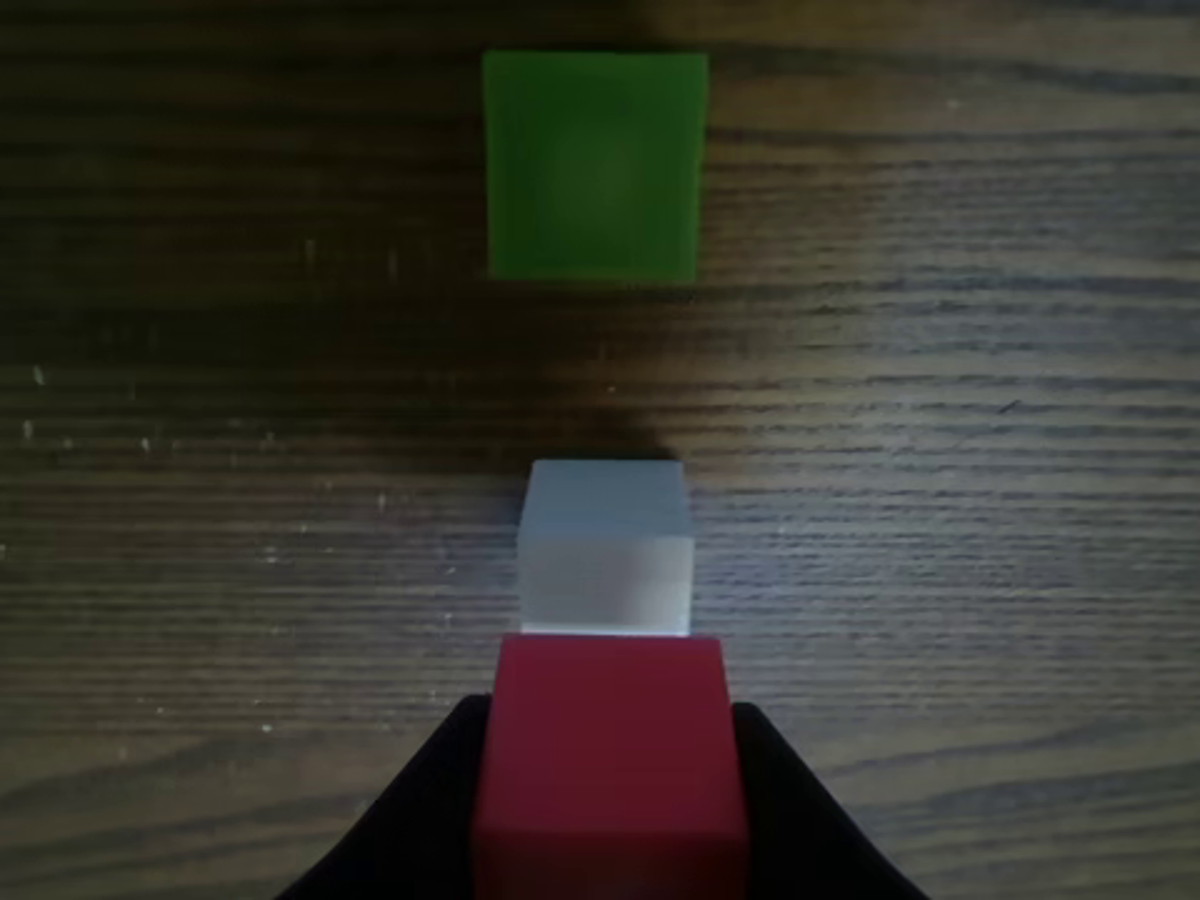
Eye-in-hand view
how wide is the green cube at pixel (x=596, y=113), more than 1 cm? Yes
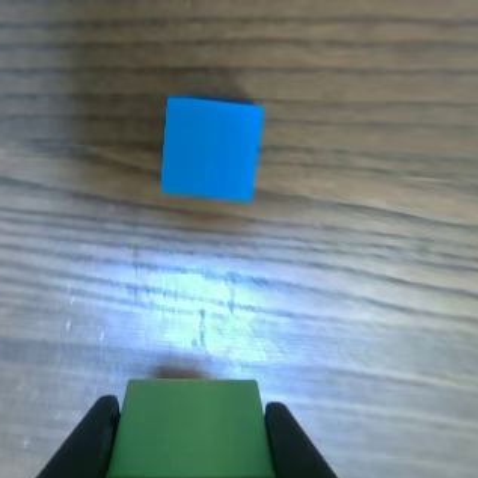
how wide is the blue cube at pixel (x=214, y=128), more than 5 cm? No
